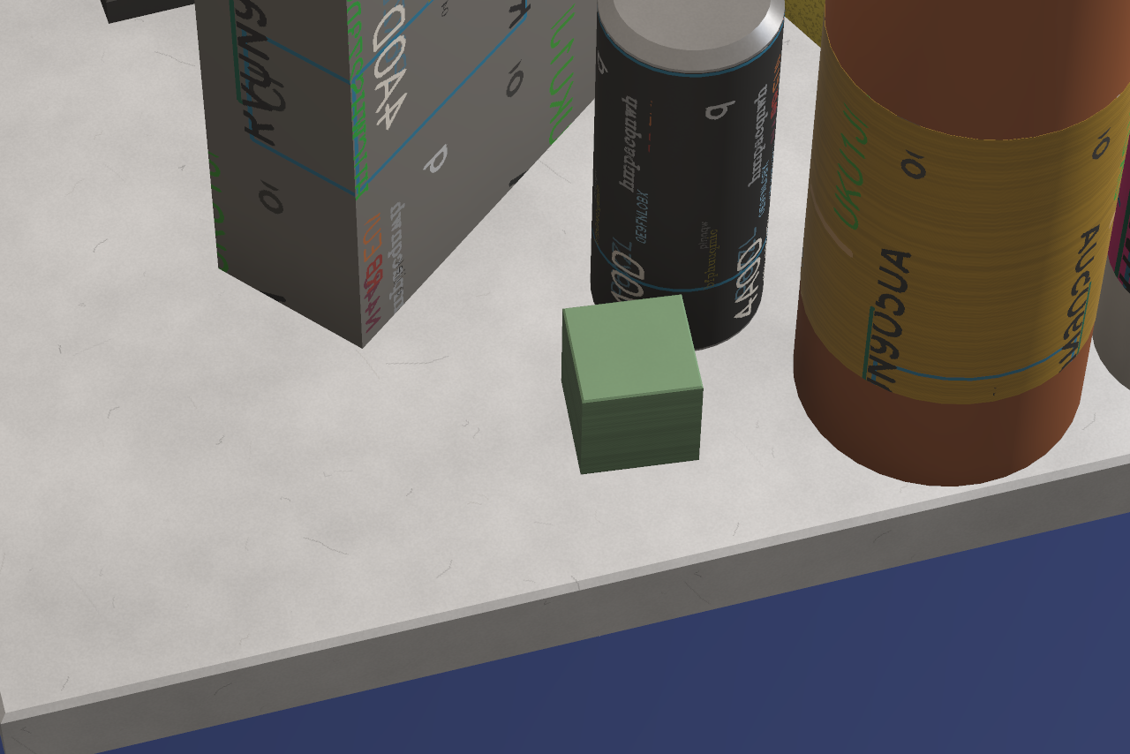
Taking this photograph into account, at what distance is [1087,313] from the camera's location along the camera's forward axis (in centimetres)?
115.7

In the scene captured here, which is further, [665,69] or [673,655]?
[673,655]

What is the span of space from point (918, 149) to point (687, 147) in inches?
3.45

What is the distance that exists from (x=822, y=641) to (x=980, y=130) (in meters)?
0.870

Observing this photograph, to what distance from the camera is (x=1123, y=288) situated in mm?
1186

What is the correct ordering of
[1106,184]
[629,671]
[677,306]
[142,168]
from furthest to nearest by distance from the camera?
1. [629,671]
2. [142,168]
3. [677,306]
4. [1106,184]

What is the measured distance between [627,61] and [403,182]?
0.096m

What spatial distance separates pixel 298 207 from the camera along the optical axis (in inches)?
46.64

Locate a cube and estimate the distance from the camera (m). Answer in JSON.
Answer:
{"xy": [631, 384], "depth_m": 1.166}

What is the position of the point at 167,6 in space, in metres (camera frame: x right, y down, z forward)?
(-0.129, -0.120, 1.301)

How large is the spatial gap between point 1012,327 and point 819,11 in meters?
0.189

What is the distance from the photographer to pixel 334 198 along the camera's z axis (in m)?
1.169

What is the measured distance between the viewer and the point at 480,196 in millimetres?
1240

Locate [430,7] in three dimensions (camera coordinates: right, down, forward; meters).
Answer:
(-0.038, -0.106, 1.145)

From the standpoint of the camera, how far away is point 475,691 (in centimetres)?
189.2

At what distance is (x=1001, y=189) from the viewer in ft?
3.552

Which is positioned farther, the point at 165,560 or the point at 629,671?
the point at 629,671

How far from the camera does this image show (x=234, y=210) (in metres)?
1.208
